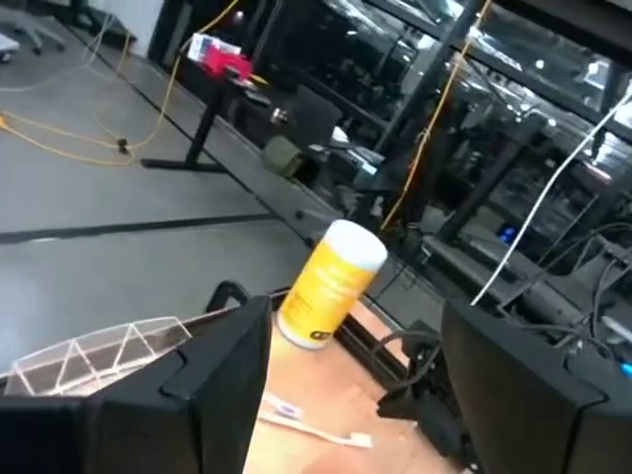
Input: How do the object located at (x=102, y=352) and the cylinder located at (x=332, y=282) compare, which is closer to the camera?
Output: object located at (x=102, y=352)
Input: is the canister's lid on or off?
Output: lid is on
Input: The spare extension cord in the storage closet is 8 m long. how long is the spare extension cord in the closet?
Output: The spare extension cord is 8 m long.
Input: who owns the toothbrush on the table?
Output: can't tell from the photo
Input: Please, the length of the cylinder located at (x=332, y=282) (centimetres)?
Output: 23.2
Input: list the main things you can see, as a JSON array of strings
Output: ["yellow canister with white lid", "toothbrush", "white wire basket", "black gripper fingers", "yellow cables", "white cable", "table", "grey floor"]
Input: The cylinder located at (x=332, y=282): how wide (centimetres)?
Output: 10.4
